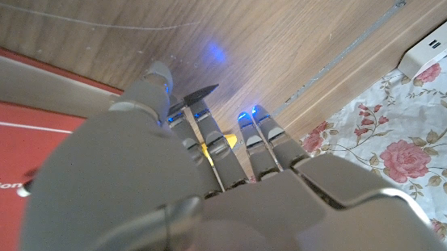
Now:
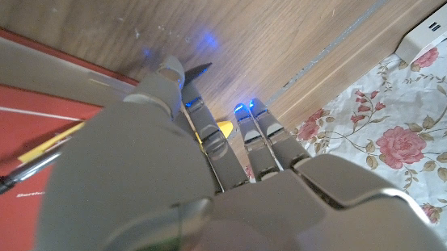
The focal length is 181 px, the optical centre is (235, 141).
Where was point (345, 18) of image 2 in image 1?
[342, 40]
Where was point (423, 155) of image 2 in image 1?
[427, 169]
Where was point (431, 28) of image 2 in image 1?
[431, 46]
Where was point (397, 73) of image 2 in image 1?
[400, 88]
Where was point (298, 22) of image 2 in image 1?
[297, 46]
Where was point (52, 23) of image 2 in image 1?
[85, 57]
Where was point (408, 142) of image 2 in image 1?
[412, 156]
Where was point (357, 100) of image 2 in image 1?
[361, 113]
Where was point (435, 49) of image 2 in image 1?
[437, 65]
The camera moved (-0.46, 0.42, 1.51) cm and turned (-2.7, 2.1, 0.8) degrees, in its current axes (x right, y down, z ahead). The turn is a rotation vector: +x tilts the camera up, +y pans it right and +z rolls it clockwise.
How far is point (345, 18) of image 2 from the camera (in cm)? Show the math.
Same point in image 1: (342, 40)
Lens distortion: small, but non-square pixels can throw off triangulation
Depth ≈ 23.0 cm
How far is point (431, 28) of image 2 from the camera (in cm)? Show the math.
Same point in image 1: (431, 46)
Lens distortion: small, but non-square pixels can throw off triangulation
Depth ≈ 35.6 cm
